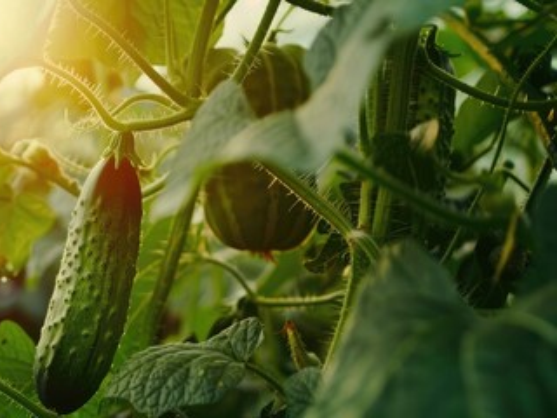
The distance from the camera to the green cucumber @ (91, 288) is 81.7 centimeters.
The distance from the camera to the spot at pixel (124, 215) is 82.2 centimeters.
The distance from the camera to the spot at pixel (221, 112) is 63.5 centimeters.
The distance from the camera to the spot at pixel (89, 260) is 82.1 centimeters.
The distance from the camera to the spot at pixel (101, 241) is 81.9 centimeters.
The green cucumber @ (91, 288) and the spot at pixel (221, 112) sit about 20.4 centimeters from each other.
